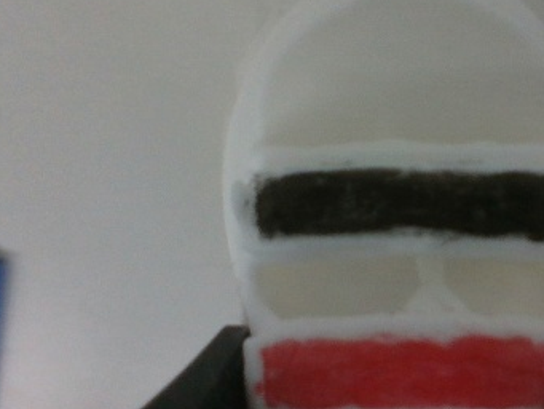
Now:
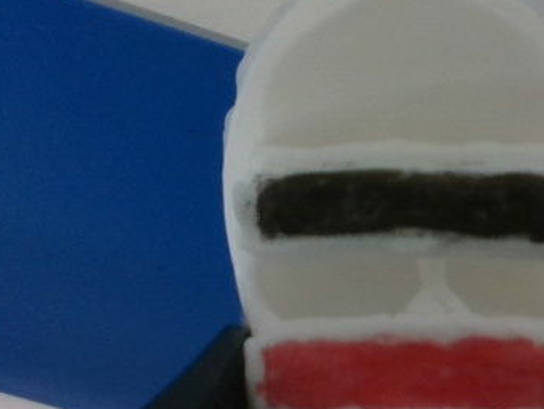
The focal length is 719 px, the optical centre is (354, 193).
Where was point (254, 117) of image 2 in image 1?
moved
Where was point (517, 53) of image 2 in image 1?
moved
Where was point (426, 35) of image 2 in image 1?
moved
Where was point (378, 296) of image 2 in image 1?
moved
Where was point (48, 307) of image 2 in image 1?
out of view
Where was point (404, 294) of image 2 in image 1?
moved
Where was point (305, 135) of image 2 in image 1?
moved
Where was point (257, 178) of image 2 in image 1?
moved
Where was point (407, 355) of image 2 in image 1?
moved
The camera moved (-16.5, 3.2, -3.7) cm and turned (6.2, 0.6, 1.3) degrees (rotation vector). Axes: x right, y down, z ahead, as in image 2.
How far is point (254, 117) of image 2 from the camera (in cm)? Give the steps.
Match in image 1: it moved, so can't triangulate
Estimated depth ≈ 9.5 cm
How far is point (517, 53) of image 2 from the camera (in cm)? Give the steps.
Match in image 1: it moved, so can't triangulate
Estimated depth ≈ 9.7 cm
